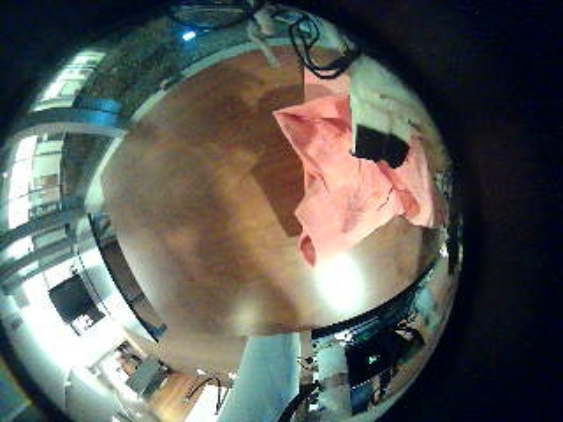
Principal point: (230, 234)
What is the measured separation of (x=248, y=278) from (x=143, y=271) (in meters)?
0.30

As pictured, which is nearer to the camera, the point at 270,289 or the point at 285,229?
the point at 285,229

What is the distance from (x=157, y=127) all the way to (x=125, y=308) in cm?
82.1

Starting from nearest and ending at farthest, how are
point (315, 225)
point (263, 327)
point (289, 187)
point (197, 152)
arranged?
point (315, 225), point (289, 187), point (197, 152), point (263, 327)

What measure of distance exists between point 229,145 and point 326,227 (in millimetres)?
175

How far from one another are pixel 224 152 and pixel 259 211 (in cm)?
10.9

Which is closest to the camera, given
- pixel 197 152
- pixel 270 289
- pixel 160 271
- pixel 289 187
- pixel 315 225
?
pixel 315 225

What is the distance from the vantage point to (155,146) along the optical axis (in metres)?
0.22

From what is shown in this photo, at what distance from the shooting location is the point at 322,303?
199 millimetres

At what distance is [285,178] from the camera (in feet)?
0.56

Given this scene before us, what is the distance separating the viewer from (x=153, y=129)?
8.13 inches

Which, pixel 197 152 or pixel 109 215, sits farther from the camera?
pixel 109 215

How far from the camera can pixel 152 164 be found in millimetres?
230

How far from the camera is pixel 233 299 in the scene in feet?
0.84

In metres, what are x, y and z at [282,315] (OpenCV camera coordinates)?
(0.110, 0.168, 0.232)

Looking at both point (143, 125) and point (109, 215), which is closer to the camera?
point (143, 125)

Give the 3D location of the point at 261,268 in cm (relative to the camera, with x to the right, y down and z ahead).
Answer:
(5.5, 5.9, 21.8)

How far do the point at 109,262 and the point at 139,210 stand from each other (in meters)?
2.76

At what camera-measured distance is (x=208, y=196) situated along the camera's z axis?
21.2cm

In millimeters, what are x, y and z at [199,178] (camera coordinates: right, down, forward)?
(-49, -94, 208)

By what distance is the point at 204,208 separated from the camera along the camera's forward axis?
0.22m

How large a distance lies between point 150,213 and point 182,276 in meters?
0.16

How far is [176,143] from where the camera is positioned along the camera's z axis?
0.20m
